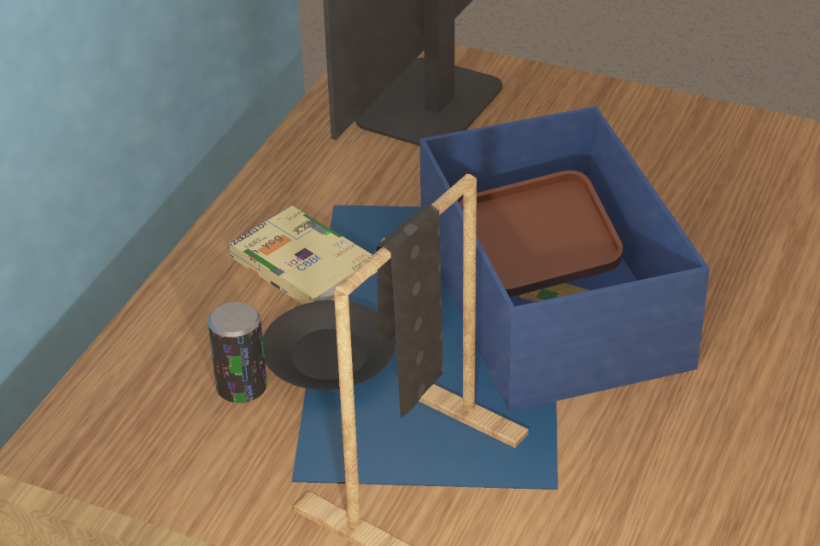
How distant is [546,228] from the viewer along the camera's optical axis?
2277 millimetres

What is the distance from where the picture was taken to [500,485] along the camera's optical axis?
2.030m

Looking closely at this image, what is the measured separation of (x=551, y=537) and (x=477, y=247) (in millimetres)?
383

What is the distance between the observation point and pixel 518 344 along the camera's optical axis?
6.751 feet

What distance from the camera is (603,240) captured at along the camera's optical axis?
2.259 meters

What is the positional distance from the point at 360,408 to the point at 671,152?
0.724 m

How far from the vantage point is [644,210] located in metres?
2.237

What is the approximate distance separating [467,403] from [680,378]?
0.290 m

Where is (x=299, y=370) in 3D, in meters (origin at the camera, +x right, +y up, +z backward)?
(-0.145, -0.128, -2.188)

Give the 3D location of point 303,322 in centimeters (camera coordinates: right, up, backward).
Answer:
(-14.3, -6.7, -225.0)

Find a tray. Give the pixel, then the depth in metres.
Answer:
[546, 232], 2.272 metres

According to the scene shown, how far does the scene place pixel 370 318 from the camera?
7.366ft

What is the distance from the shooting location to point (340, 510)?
198.6 cm

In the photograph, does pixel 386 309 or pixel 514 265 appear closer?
pixel 386 309

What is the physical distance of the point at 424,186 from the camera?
7.649ft

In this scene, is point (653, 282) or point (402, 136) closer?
point (653, 282)

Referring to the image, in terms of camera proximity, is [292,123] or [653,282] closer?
[653,282]

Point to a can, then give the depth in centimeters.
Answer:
(237, 351), 209.0 centimeters

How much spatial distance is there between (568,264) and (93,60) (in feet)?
2.355
